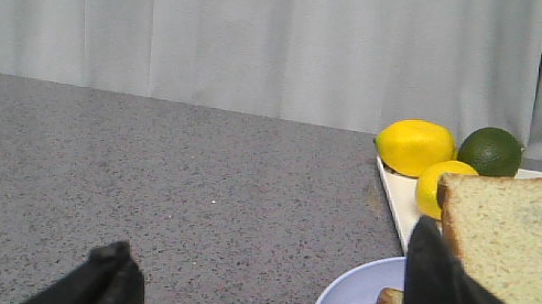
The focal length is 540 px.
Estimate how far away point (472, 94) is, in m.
0.733
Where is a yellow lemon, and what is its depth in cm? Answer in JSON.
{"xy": [413, 143], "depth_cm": 59.2}
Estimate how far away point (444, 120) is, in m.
0.749
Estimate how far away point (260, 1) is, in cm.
69.5
